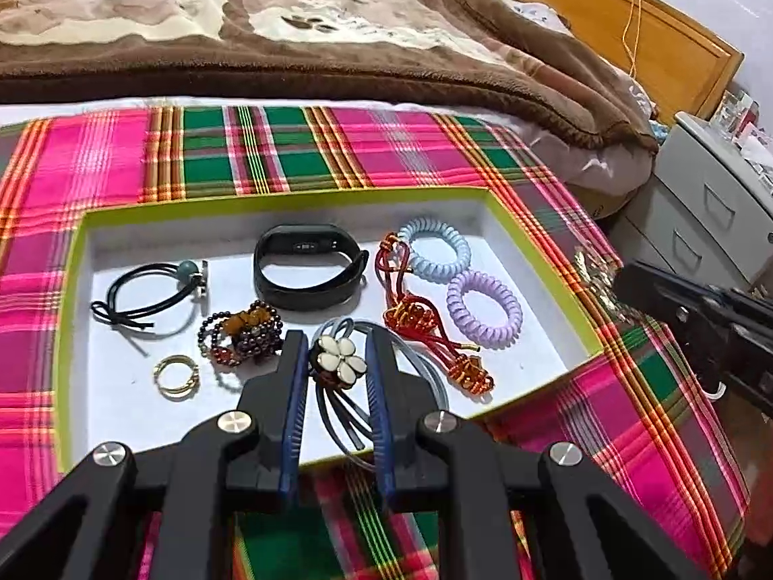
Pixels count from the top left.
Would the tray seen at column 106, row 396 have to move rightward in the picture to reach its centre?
yes

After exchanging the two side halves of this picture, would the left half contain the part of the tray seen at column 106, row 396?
no

